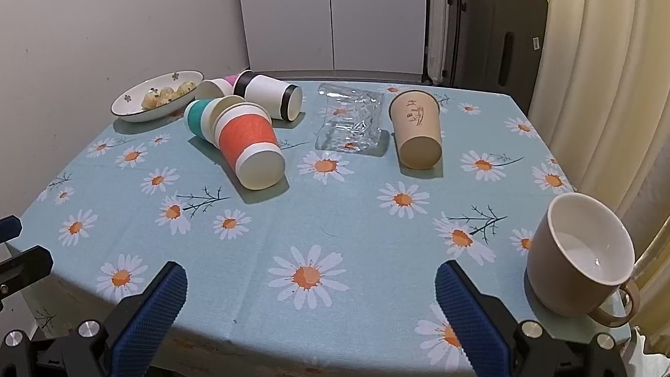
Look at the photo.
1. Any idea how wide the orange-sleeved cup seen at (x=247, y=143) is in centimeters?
Approximately 6.2 cm.
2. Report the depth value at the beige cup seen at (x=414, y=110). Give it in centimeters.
Approximately 34.7 cm.
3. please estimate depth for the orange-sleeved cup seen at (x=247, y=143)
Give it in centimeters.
Approximately 32.1 cm.
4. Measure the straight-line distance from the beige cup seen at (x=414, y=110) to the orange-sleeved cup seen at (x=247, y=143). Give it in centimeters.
Approximately 19.7 cm.
